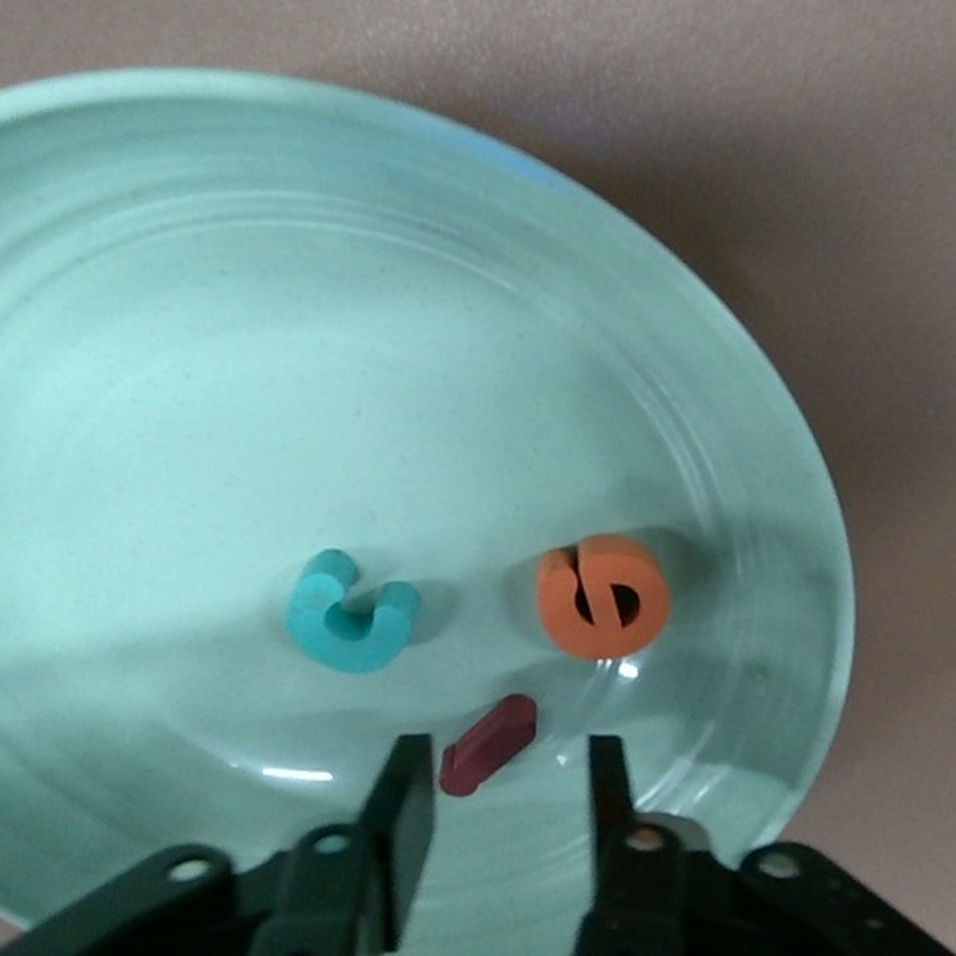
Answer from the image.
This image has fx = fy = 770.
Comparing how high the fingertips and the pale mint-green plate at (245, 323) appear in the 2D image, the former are lower.
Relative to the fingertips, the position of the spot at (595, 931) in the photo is lower.
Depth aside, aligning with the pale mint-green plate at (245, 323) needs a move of 4.2 cm to the left and 9.3 cm up.
